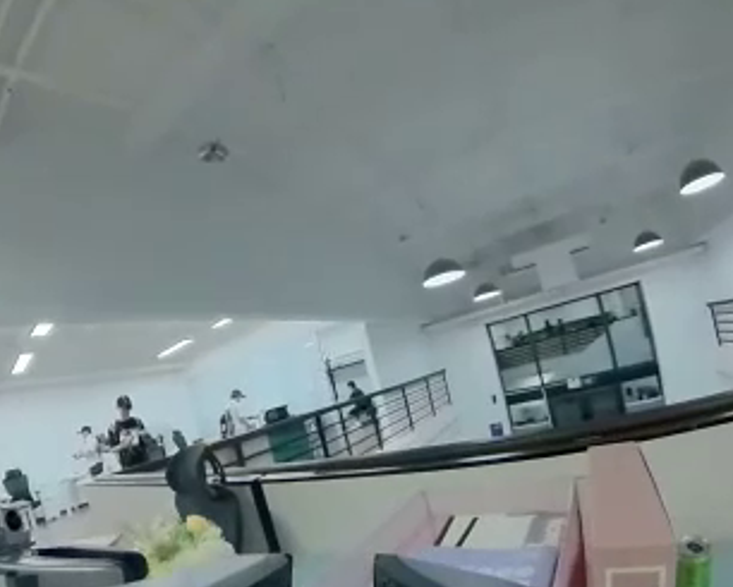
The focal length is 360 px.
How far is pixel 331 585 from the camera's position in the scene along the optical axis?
29.4 centimetres

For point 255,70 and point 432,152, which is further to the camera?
point 432,152

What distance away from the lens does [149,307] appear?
8.726 ft

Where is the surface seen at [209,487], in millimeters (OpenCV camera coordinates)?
(-446, 538, 862)

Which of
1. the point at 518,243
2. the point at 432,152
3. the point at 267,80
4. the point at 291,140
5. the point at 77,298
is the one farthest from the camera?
the point at 518,243

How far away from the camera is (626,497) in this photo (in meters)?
0.24

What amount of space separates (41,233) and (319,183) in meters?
2.66

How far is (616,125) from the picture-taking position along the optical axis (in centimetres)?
379.7

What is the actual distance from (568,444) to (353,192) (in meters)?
3.90

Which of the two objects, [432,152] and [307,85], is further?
[432,152]

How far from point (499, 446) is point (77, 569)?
77.4 centimetres

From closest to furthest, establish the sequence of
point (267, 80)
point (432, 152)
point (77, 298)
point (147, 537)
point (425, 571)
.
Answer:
point (425, 571) → point (147, 537) → point (77, 298) → point (267, 80) → point (432, 152)

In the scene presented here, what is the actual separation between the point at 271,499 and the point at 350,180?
3.60 metres

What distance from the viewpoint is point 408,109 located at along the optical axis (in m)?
3.30

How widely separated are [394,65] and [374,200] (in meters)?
1.77

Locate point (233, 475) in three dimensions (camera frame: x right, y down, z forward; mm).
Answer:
(-445, 598, 1049)

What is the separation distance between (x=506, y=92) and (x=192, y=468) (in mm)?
3869

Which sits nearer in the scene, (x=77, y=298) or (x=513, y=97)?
(x=77, y=298)

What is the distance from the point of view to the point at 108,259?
2425 mm

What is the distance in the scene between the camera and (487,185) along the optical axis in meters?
4.68

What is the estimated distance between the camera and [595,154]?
430.1cm

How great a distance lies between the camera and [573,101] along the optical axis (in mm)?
3459

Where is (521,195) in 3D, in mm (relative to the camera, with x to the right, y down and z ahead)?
(2141, -1416, 5027)
